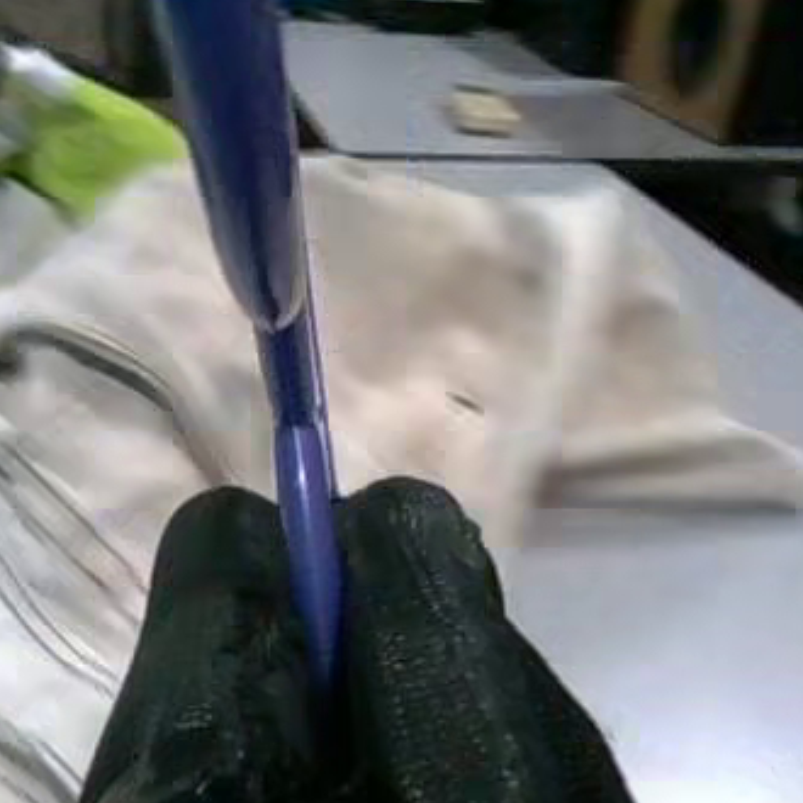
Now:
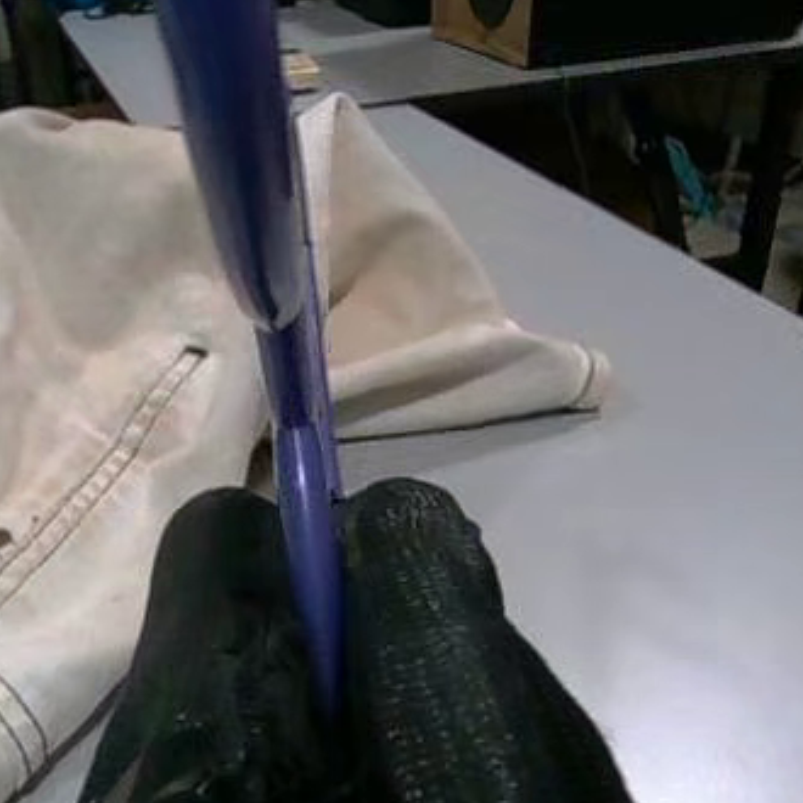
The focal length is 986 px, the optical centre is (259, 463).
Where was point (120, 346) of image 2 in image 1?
[394, 386]
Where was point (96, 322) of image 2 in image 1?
[374, 361]
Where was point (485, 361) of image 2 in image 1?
[702, 450]
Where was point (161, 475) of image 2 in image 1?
hidden
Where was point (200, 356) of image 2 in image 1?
[471, 408]
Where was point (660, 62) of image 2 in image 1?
out of view
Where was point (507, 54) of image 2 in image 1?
[701, 126]
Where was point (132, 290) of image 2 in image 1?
[410, 337]
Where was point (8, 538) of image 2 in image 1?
hidden
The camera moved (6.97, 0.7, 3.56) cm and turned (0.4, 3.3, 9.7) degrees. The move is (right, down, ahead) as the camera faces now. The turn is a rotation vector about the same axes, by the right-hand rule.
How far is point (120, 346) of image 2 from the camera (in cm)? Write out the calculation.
In image 1: (394, 386)
Lens distortion: small
With the camera's turn undone = (394, 386) rotated by (-0.4, -3.3, -9.7) degrees = (323, 377)
Parallax in x = 323 − 120 = 203 px
Pixels from centre = 323 − 259 = 64 px
Depth = (focal length × move right − pixels from centre × move ahead) ÷ parallax = (986 × 6.97 − 64 × 3.56) ÷ 203 = (6872.42 − 227.84) ÷ 203 = 6644.58 ÷ 203 = 32.7 cm
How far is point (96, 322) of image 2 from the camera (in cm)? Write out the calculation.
In image 1: (374, 361)
Lens distortion: small
With the camera's turn undone = (374, 361) rotated by (-0.4, -3.3, -9.7) degrees = (299, 355)
Parallax in x = 299 − 96 = 203 px
Pixels from centre = 299 − 259 = 40 px
Depth = (focal length × move right − pixels from centre × move ahead) ÷ parallax = (986 × 6.97 − 40 × 3.56) ÷ 203 = (6872.42 − 142.4) ÷ 203 = 6730.02 ÷ 203 = 33.2 cm
